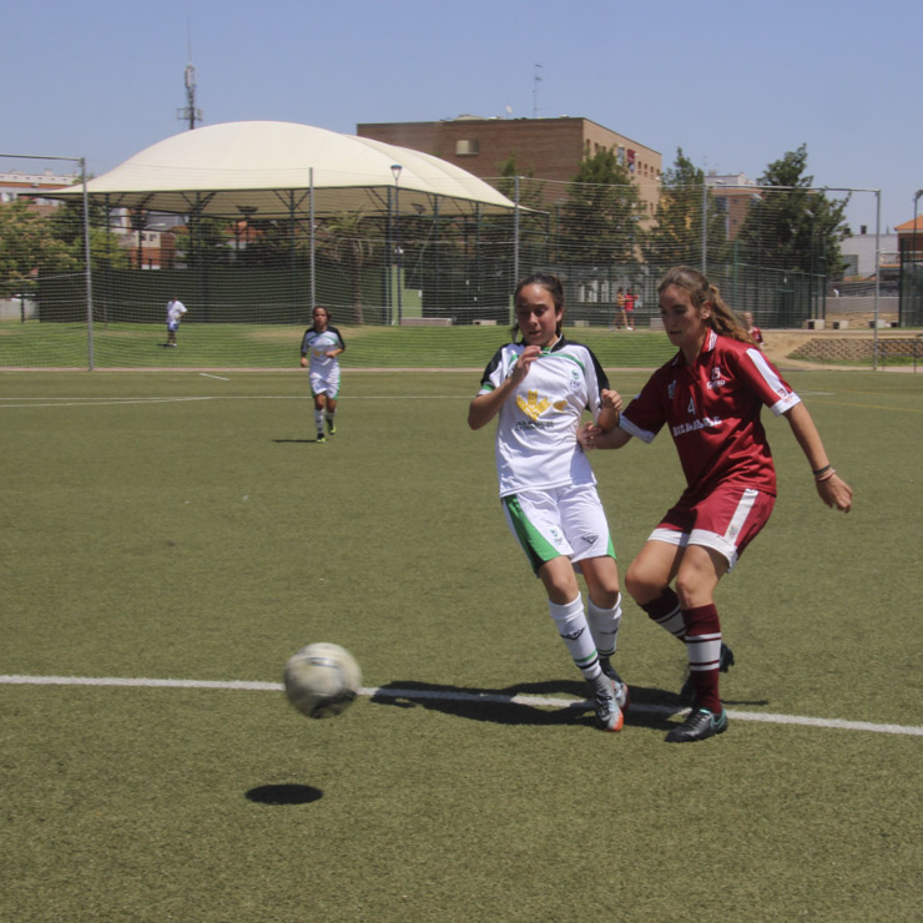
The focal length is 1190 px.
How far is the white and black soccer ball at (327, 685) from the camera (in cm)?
435.5
